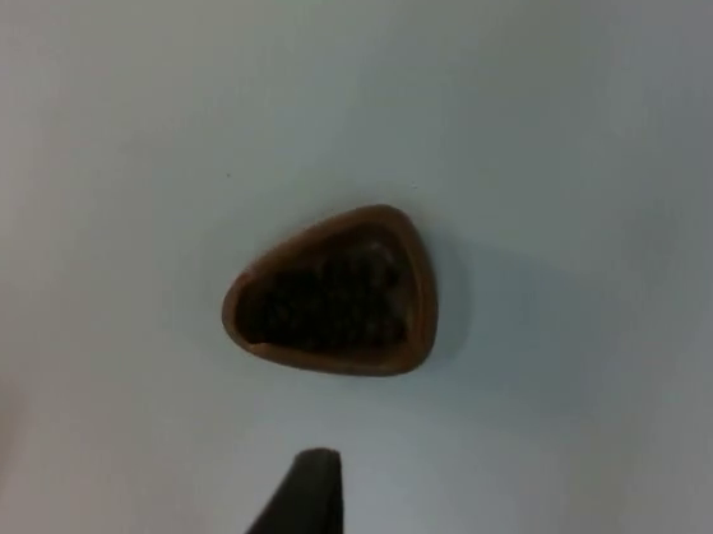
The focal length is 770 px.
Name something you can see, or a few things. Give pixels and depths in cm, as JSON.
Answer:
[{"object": "cup", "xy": [332, 291], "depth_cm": 34.8}]

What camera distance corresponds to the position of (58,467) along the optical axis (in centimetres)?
35.4

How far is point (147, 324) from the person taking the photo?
36.2cm

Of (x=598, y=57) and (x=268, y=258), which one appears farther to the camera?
(x=598, y=57)

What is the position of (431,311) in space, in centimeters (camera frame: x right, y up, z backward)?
(3.3, -1.9, -33.6)

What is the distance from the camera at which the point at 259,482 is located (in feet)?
1.140

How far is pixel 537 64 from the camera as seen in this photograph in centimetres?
37.2

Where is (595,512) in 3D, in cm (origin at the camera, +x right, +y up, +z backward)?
(10.4, -10.8, -33.7)

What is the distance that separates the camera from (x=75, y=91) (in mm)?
383

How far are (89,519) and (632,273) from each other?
26.8cm

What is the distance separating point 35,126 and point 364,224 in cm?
16.9

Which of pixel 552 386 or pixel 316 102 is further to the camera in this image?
pixel 316 102

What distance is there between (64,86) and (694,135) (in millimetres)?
298

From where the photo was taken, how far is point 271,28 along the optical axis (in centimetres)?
38.2

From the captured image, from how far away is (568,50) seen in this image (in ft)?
1.220

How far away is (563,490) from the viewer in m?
0.339

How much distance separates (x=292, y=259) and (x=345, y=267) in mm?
24
